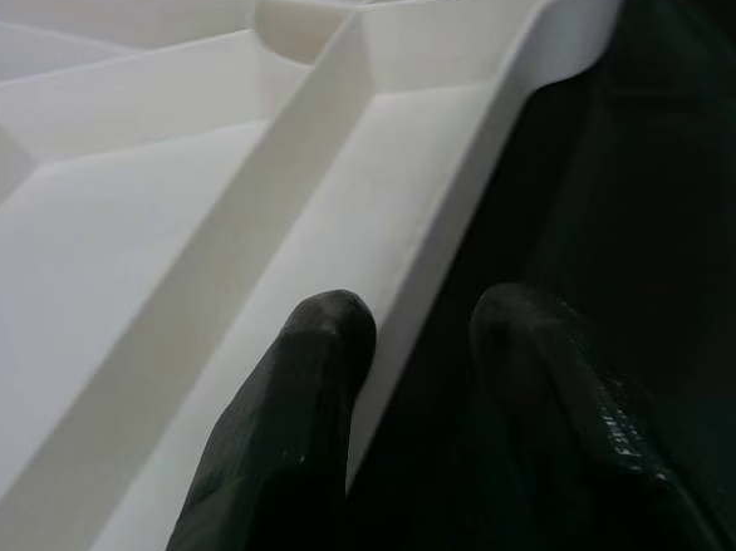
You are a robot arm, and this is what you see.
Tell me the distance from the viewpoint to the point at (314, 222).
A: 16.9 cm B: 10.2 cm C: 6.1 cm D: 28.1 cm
A

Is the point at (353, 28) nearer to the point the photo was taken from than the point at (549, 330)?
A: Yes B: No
B

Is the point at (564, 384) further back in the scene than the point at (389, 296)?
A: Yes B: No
B

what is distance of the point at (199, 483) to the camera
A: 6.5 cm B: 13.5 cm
A

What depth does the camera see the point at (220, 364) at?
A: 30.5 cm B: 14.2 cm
B

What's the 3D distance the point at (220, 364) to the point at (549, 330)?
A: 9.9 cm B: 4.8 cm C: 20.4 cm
A

